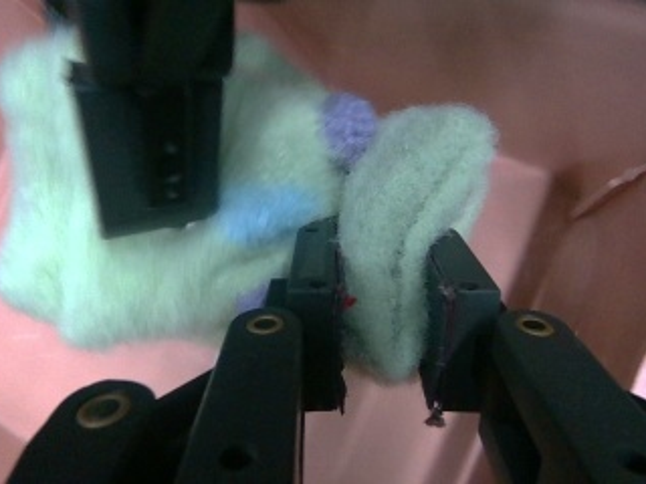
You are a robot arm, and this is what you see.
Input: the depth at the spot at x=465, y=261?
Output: 0.082 m from the camera.
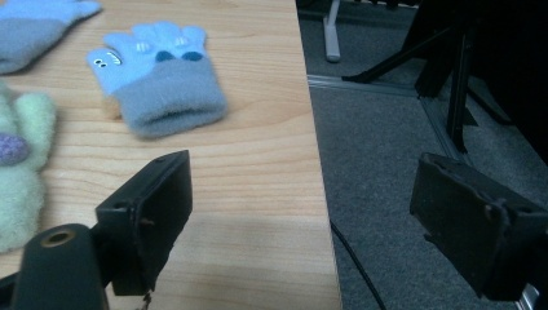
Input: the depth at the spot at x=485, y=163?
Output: 1.032 m from the camera.
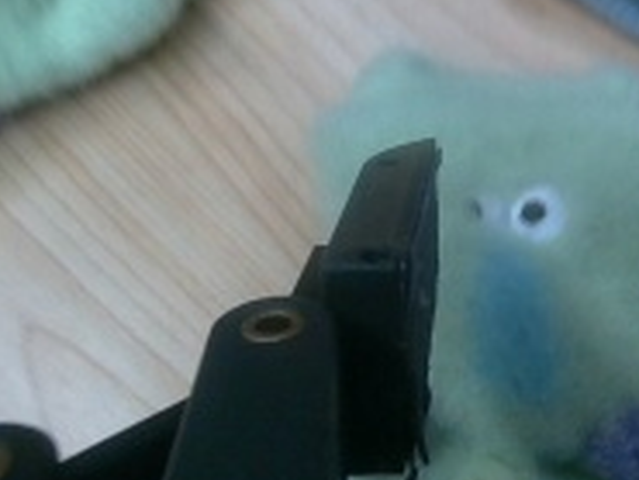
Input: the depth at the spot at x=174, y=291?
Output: 0.159 m from the camera.
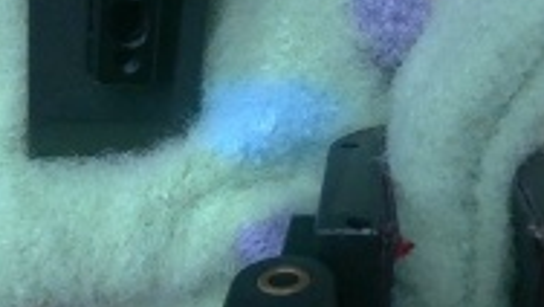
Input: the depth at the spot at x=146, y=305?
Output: 0.097 m from the camera.
